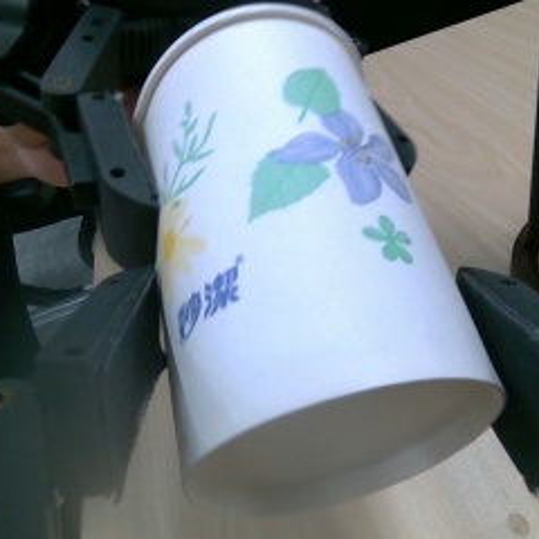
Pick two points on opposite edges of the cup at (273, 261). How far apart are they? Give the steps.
Real span: about 4.2 cm
Edges: (165, 308), (416, 200)
Span in the image = sqrt((416 - 165)^2 + (308 - 200)^2) = 273 px
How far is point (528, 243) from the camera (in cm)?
22.2
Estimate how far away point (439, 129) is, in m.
0.338
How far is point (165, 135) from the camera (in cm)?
8.7
